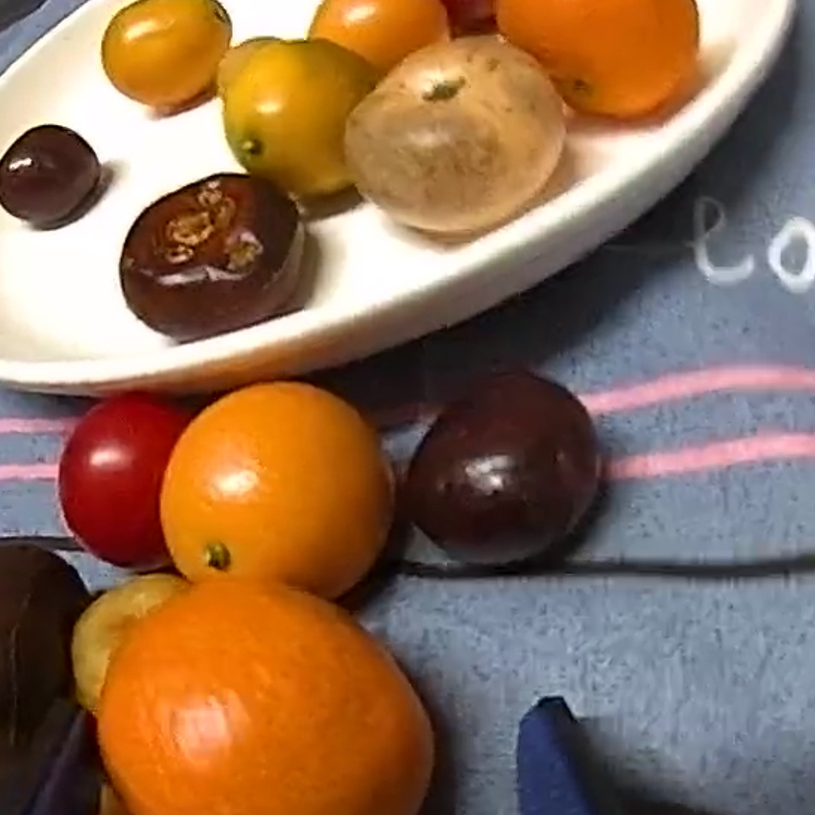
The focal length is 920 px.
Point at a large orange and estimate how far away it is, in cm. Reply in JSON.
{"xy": [282, 480], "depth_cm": 13.2}
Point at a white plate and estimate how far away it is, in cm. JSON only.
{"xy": [17, 306], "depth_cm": 23.0}
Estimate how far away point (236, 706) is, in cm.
10.4
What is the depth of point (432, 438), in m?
0.139
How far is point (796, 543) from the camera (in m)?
0.122
